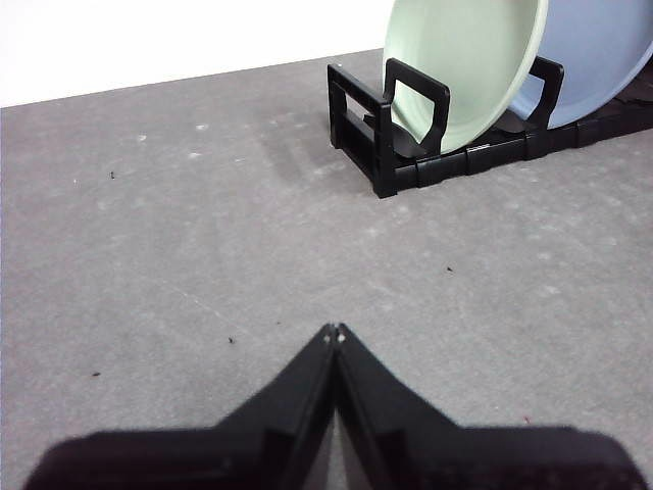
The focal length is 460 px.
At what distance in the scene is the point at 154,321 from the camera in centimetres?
28.1

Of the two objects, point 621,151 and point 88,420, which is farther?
point 621,151

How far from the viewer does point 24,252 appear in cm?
34.4

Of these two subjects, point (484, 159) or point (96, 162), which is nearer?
point (484, 159)

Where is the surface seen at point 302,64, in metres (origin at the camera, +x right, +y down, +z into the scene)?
(-0.047, -0.271, 0.695)

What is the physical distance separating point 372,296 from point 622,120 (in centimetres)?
32.6

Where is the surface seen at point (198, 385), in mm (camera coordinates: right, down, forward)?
(-71, 73, 242)

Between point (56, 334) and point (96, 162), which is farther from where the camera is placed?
point (96, 162)

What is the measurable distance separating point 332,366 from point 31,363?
0.746ft

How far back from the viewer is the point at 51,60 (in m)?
0.60

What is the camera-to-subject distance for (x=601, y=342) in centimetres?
24.9

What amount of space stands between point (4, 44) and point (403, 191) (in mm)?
543

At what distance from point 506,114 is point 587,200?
0.411 feet

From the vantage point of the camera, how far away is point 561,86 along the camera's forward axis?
42.9cm

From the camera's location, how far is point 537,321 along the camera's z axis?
0.865ft

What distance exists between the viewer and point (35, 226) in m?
0.37

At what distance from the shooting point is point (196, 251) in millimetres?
335

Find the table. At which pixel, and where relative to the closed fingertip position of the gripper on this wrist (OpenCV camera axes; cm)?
(183,235), offset (-11.5, -3.5, 22.0)

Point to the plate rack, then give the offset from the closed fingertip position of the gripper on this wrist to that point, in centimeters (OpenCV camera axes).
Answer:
[393, 162], offset (4.7, -9.3, 23.8)
